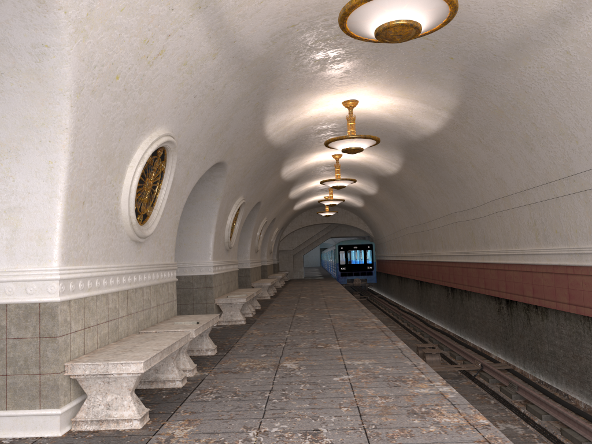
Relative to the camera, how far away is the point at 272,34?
575cm

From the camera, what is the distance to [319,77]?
773cm

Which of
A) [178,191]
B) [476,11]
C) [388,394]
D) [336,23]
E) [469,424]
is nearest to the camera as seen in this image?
[469,424]

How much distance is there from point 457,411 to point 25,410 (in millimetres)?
3241

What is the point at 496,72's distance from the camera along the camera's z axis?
21.7 ft

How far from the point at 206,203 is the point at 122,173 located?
15.7 ft

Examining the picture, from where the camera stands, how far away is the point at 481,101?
756cm

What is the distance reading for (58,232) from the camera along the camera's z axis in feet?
12.7

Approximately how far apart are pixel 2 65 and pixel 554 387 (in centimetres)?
842

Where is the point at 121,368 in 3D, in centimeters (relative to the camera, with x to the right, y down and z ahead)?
(-130, 110, 384)

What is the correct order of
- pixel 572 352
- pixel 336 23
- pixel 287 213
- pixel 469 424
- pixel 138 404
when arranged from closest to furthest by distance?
pixel 469 424 < pixel 138 404 < pixel 336 23 < pixel 572 352 < pixel 287 213

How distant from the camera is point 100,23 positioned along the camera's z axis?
3.47 metres

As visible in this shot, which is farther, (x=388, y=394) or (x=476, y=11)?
(x=476, y=11)

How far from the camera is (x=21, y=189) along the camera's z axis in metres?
3.85

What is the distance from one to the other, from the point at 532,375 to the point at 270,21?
7.30 meters

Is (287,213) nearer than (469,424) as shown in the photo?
No

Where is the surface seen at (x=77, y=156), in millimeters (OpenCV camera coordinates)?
(-1675, -499, 3934)

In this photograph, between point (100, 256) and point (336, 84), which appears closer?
point (100, 256)

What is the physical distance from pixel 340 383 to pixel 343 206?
22.5 meters

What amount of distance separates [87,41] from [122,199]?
184cm

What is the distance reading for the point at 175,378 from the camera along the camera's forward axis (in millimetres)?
5051

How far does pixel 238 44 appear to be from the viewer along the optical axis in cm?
547

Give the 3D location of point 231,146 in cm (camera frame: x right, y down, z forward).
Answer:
(-103, -121, 823)
